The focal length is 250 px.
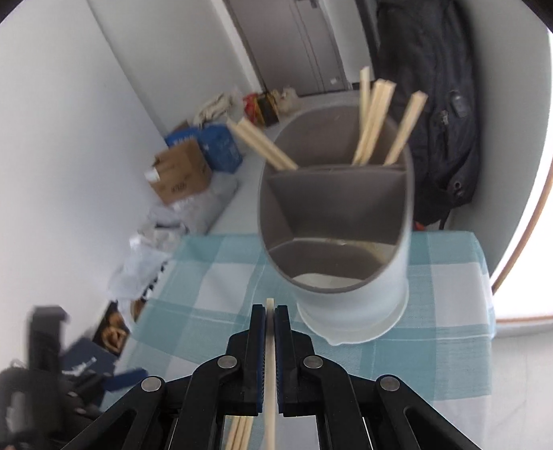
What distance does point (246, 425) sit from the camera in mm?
183

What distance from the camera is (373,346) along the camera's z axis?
209 millimetres

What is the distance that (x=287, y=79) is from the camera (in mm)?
2206

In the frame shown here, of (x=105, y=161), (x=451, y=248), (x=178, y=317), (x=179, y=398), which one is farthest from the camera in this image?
(x=105, y=161)

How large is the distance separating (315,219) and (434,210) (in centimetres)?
32.8

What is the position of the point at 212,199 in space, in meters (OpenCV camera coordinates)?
(-0.310, -0.125, 1.172)

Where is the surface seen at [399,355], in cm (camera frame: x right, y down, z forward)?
(12.0, 12.2, 19.2)

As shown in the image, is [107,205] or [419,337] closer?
[419,337]

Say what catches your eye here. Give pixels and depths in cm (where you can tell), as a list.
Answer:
- grey round utensil holder (348,258)
- black backpack (432,102): 27.7 cm

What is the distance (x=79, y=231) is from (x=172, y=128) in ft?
2.822

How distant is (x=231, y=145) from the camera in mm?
1449

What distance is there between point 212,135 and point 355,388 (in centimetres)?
140.3

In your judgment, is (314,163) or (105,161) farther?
(105,161)

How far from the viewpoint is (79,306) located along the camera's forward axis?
782mm

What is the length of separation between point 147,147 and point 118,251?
1.888 feet

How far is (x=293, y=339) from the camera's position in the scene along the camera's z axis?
0.302 feet

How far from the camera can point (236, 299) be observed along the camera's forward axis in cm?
30.3

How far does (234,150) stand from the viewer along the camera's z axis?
4.878ft
